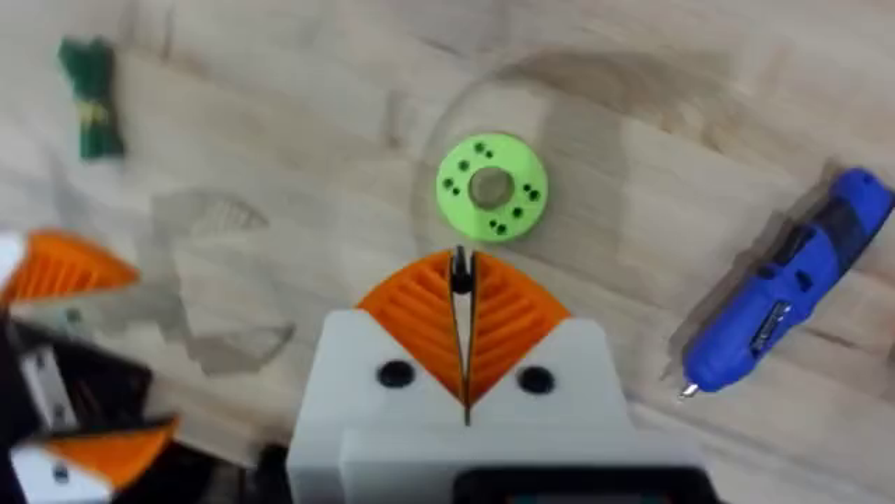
The physical width of the green disc at (492, 175) comes out to nine centimetres.
